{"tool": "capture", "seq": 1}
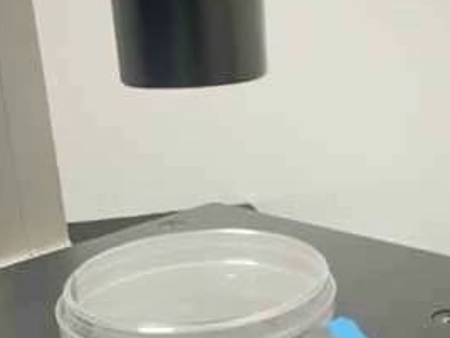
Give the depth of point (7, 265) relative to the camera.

30.4 centimetres.

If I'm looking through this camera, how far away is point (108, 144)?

97.4 centimetres.

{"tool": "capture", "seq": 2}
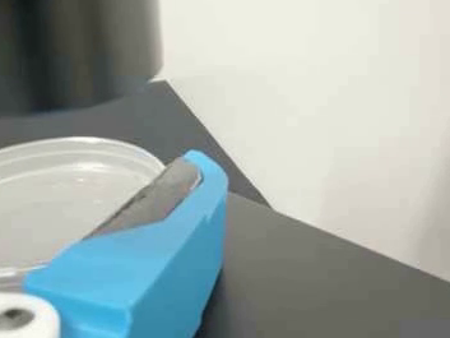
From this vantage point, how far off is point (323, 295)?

15.8 centimetres.

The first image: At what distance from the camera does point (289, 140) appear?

94.3 centimetres.

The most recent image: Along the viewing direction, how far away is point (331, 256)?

17.4 centimetres.

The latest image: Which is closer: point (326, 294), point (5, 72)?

Point (5, 72).

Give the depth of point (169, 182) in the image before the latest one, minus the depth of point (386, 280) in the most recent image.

82.2 centimetres.

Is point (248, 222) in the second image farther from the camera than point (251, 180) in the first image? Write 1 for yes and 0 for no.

0

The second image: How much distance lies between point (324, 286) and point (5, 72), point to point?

11.2 centimetres.

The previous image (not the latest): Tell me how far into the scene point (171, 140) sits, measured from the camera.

97.3 centimetres.

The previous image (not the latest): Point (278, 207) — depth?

97.1 centimetres.

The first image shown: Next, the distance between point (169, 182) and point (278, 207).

15.0 centimetres.

